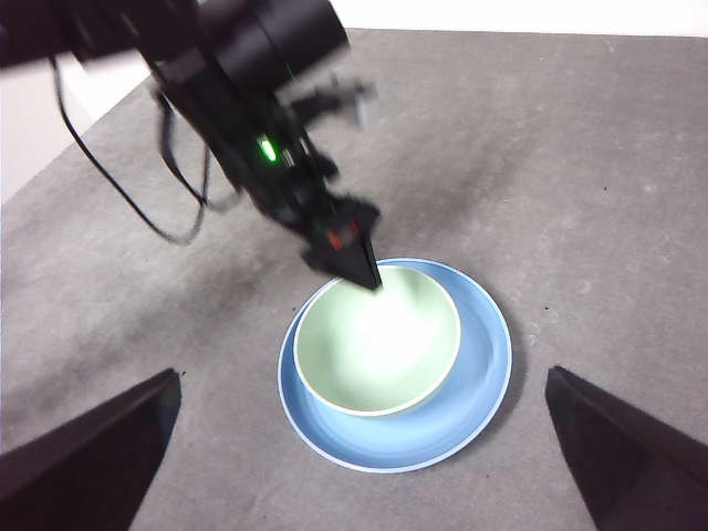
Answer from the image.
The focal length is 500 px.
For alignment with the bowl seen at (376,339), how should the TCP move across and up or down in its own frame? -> 12mm right, then 154mm down
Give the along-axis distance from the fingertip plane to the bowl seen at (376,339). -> 290mm
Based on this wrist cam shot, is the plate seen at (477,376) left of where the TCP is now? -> no
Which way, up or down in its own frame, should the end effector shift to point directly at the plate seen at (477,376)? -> down
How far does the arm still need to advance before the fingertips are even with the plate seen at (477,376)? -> 254mm
